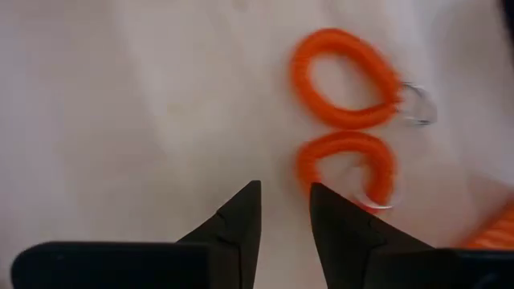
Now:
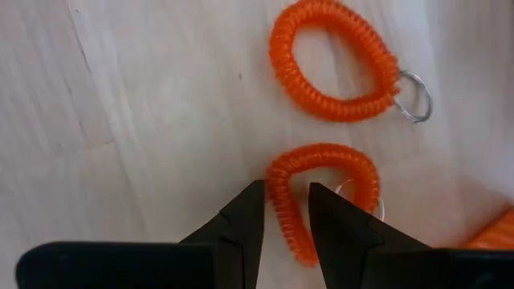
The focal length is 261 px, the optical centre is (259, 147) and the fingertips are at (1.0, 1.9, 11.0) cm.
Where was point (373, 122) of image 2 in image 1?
[381, 127]
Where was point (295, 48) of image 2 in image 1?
[311, 70]
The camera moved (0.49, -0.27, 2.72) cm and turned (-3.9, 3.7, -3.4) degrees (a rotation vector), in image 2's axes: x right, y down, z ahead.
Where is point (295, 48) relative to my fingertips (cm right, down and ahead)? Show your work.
In image 1: (311, 70)
Lens distortion: small
With the camera's turn undone = (311, 70) rotated by (3.9, -3.7, 3.4) degrees = (300, 54)
Disparity in y = 54 - 48 = 6 px, too small to triangulate
Depth ≈ 10.9 cm
Right of the camera = (x - centre x) × depth / focal length = (295 - 259) × 10.9 / 261 = 1.5 cm
Down from the camera = (y - centre y) × depth / focal length = (48 - 147) × 10.9 / 261 = -4.1 cm
From the fingertips = (right, down, depth) - fingertips = (1.5, -4.1, 10.9) - (1.0, 1.9, 11.0) = (0.5, -6.0, -0.1) cm
Between the fingers? no
